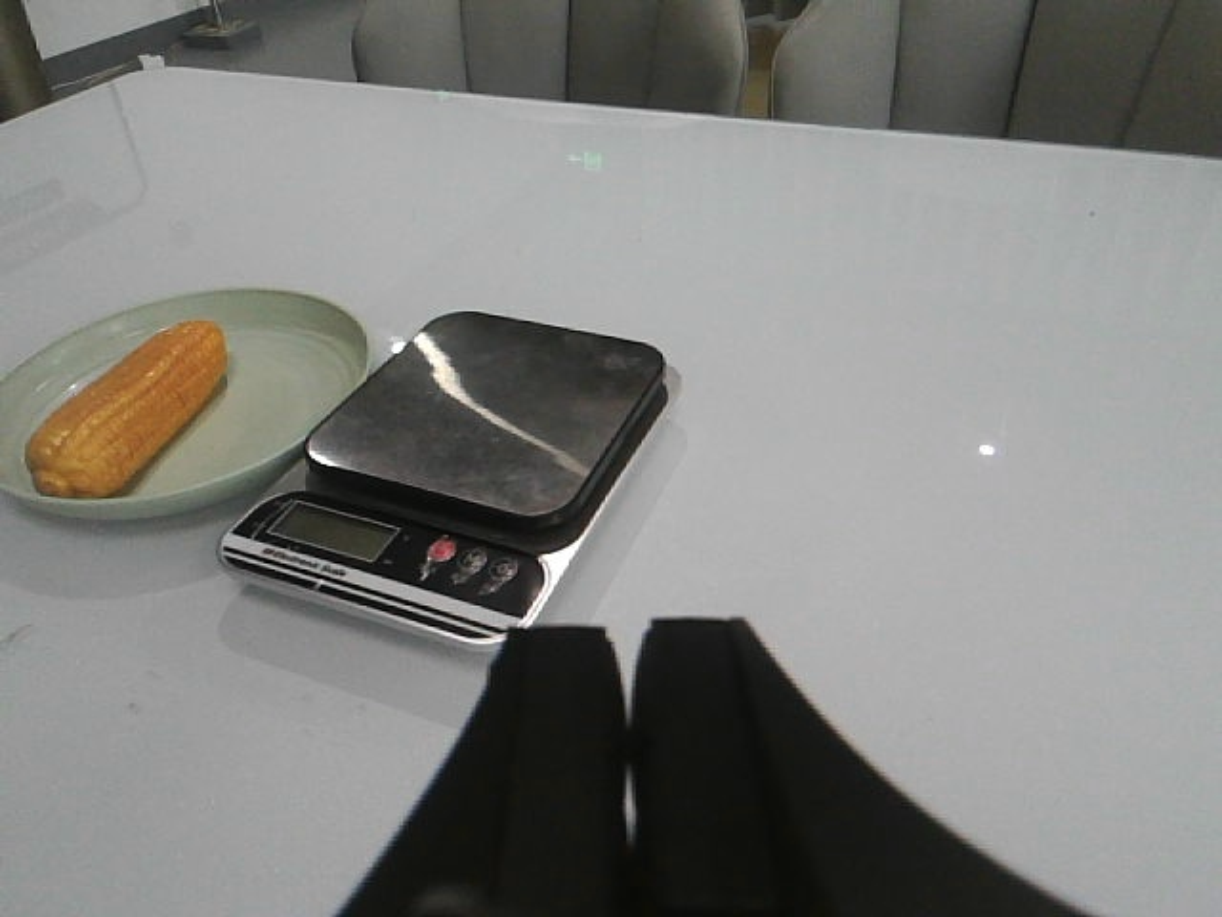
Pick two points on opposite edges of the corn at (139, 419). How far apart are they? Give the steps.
Real size ≈ 4.4 cm
Endpoints: (98, 378), (164, 444)
Apparent size = √((164 − 98)² + (444 − 378)²) = 93 px
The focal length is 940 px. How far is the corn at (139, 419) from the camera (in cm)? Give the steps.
Depth = focal length × real size ÷ apparent size = 940 × 4.4 ÷ 93 = 44.5 cm
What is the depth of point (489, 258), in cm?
66.6
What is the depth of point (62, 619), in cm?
40.4
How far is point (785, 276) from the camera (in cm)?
63.2
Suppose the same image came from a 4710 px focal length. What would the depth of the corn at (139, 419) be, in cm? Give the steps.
Depth = focal length × real size ÷ apparent size = 4710 × 4.4 ÷ 93 = 222.8 cm
